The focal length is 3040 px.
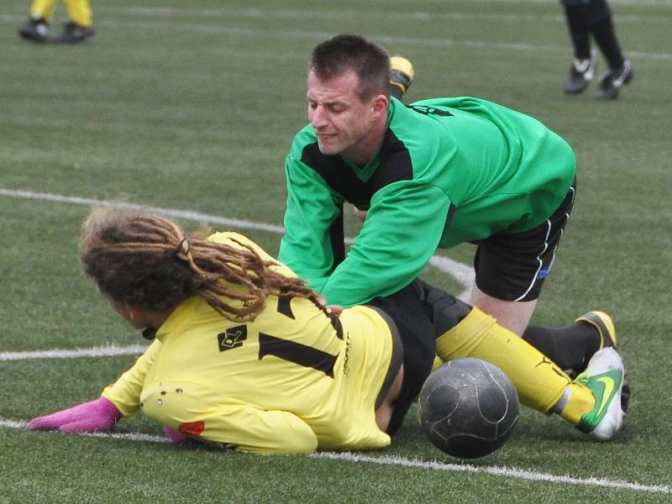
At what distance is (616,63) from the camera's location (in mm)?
27297

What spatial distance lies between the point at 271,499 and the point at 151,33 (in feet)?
96.9

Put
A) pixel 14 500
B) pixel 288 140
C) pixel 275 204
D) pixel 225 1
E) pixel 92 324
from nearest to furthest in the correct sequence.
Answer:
pixel 14 500 < pixel 92 324 < pixel 275 204 < pixel 288 140 < pixel 225 1

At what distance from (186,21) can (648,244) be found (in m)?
25.0

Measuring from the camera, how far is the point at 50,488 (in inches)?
324

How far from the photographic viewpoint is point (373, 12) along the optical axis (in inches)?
1783

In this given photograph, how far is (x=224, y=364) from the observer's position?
896 centimetres

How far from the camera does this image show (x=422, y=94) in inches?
1052

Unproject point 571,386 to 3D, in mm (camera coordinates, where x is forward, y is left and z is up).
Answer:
(10055, -778, -445)

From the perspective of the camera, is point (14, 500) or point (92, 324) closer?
point (14, 500)

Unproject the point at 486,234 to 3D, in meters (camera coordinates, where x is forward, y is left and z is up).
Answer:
(10.91, -0.54, 0.06)

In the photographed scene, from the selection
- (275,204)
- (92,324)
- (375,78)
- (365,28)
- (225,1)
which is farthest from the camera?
(225,1)

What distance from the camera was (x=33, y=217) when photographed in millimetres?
16672

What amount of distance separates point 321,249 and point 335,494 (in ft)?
7.87

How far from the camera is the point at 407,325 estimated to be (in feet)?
32.2

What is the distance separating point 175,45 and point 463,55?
334 cm

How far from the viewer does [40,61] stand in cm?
3102

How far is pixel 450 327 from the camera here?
10.2 metres

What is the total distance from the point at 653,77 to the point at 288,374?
72.2 feet

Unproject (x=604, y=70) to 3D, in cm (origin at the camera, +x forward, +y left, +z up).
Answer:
(3172, -280, 190)

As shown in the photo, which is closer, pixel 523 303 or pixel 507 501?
pixel 507 501

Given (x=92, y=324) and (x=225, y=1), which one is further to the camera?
(x=225, y=1)

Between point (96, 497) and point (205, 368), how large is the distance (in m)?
0.95
